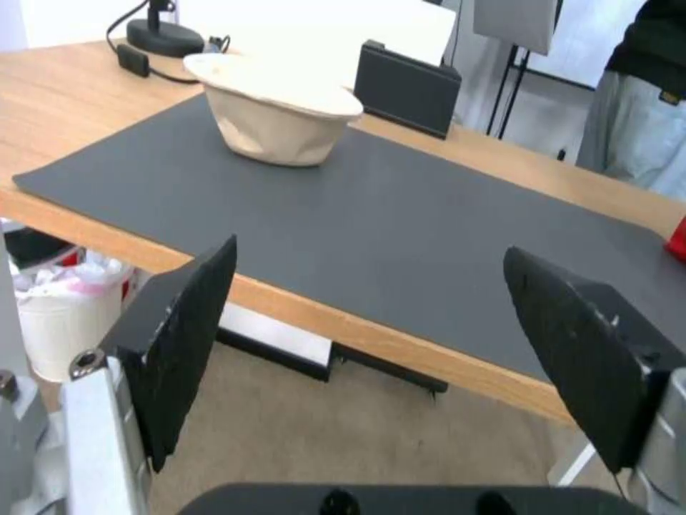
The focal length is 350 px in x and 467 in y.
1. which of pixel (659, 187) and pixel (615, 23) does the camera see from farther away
pixel (615, 23)
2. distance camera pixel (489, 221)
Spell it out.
nineteen inches
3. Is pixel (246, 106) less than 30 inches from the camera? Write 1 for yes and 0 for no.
1
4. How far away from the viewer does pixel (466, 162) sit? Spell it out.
twenty-five inches
